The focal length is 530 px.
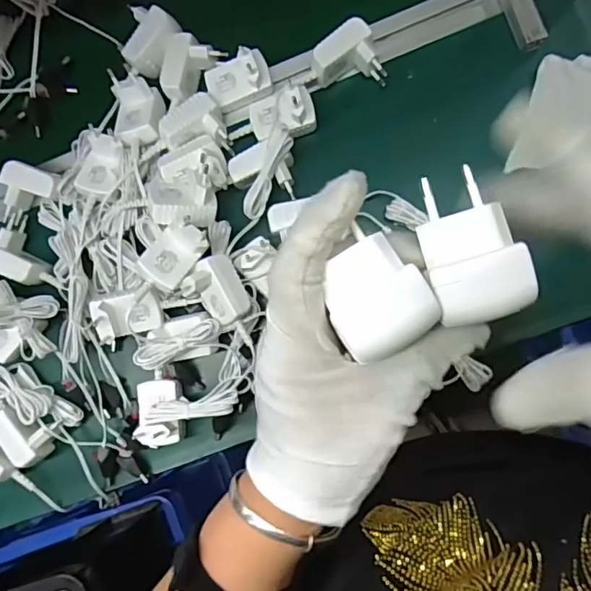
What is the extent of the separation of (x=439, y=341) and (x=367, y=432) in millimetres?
48

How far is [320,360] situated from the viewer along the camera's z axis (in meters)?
0.21

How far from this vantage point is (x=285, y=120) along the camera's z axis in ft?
1.60

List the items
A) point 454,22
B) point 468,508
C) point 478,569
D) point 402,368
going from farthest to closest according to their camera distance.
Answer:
point 454,22, point 468,508, point 478,569, point 402,368

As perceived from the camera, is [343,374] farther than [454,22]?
No

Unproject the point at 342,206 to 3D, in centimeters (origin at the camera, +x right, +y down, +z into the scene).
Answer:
(1.7, -3.3, 19.2)

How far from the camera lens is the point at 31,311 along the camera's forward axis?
1.604 ft

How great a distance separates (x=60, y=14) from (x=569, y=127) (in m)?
0.51

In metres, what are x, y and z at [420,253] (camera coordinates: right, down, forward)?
(0.052, -0.017, 0.219)

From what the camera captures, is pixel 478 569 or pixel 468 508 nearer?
pixel 478 569

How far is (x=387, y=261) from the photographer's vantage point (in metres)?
0.21

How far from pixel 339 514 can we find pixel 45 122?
506mm

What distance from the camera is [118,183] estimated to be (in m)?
0.49

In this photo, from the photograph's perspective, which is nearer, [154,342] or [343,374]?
[343,374]

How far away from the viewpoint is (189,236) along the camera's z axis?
17.60 inches

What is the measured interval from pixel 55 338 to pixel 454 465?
397 mm

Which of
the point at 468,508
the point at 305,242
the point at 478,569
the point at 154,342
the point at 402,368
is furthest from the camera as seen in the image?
the point at 154,342

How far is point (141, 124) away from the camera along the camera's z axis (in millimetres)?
501

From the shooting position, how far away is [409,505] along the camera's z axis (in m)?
0.30

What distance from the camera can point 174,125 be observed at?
1.616 ft

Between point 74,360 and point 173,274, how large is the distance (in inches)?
5.62

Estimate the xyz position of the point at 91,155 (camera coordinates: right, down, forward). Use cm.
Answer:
(-19.8, -13.5, 51.0)

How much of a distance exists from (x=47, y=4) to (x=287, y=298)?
0.51 m
